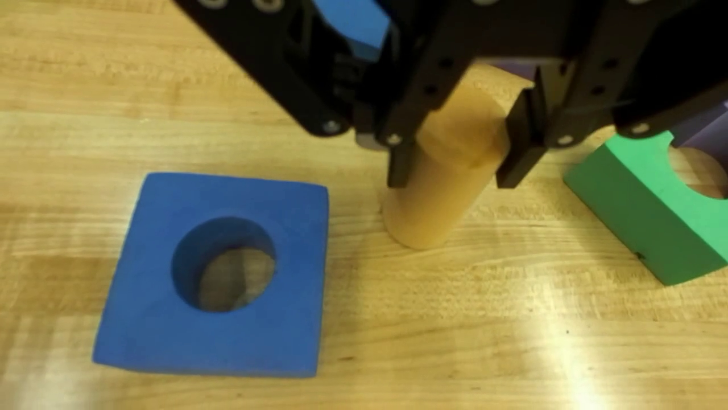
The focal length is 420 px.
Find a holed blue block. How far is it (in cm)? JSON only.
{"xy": [219, 333], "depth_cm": 14.4}
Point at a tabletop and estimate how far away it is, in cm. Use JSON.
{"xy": [364, 319], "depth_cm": 19.1}
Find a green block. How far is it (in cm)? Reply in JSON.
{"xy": [648, 205], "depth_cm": 20.6}
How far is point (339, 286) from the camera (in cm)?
19.7
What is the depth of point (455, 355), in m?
0.188
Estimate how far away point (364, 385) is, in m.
0.177
